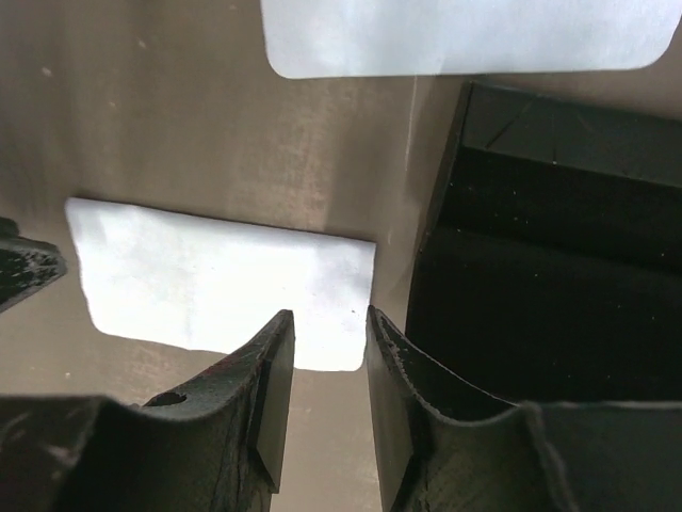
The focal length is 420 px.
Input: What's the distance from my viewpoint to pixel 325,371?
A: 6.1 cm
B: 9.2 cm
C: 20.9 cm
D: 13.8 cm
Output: C
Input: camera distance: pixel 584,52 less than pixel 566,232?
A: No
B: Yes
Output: B
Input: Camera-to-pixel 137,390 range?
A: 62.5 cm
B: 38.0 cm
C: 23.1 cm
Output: C
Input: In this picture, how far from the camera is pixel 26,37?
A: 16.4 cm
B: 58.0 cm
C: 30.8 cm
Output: A
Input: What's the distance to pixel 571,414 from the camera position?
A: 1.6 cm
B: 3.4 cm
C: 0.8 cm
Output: B
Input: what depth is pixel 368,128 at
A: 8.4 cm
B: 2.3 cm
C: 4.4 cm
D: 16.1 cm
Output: D
